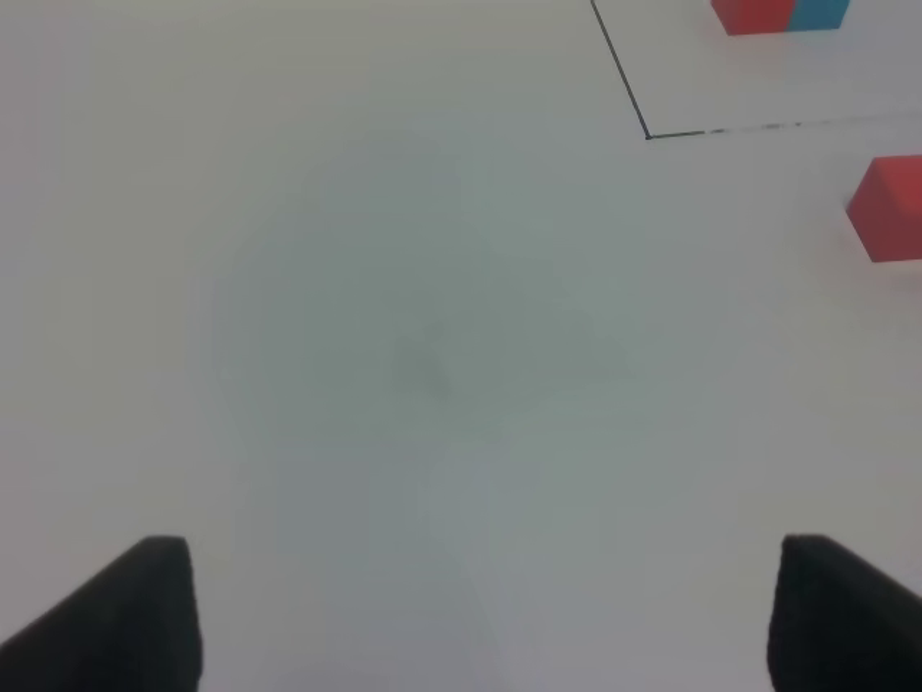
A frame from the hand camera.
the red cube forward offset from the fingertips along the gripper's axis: 34.3 cm.
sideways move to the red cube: 21.5 cm to the right.
